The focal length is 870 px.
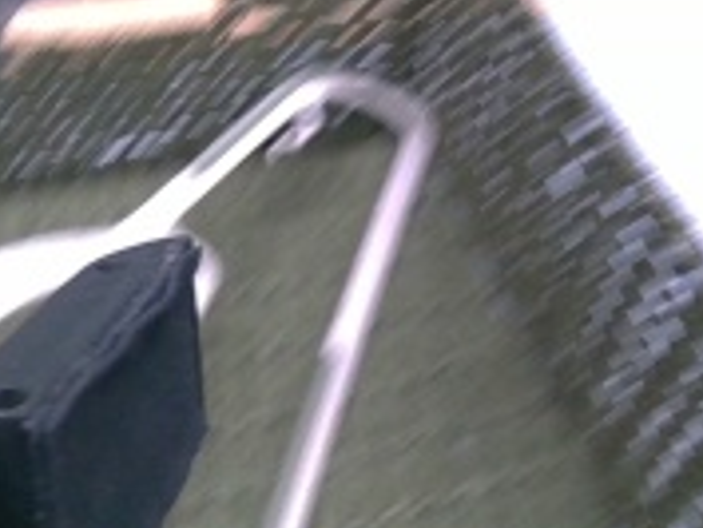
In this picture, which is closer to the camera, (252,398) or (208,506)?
(208,506)

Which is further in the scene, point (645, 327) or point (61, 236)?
point (61, 236)

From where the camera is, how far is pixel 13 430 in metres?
0.066

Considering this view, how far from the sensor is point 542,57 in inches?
10.50

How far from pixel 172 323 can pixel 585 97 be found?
0.609 feet

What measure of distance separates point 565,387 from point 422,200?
0.107m

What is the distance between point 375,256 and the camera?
0.343 meters

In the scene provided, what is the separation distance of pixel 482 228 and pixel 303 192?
0.078 metres

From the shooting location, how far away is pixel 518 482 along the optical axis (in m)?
0.287

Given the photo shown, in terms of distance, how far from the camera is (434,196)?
366 millimetres

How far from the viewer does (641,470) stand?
258 millimetres

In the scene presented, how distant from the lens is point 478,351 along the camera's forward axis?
319 millimetres

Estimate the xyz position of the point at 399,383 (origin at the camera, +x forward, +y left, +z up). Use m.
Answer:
(0.311, -0.018, -0.043)

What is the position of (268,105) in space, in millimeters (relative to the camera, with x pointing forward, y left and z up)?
(350, 33, 64)

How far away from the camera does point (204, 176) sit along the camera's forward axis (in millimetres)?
294

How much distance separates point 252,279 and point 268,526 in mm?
98

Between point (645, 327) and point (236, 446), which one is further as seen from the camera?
point (236, 446)

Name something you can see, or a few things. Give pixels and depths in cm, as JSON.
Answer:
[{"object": "basket", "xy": [323, 359], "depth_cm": 31.6}]
